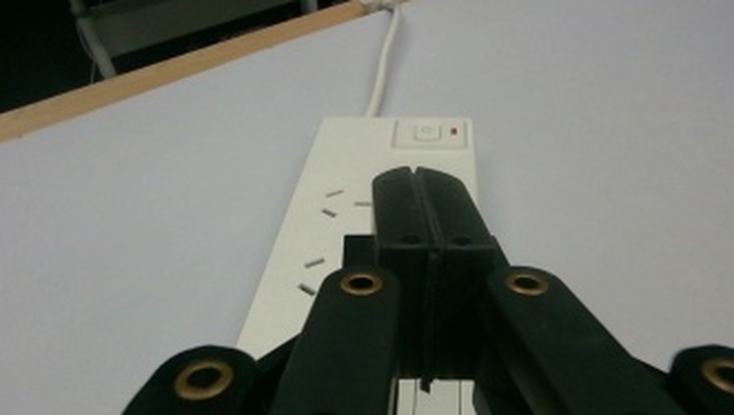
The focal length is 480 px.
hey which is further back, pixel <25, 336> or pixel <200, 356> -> pixel <25, 336>
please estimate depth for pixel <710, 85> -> 325 millimetres
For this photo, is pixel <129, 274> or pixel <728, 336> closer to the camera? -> pixel <728, 336>
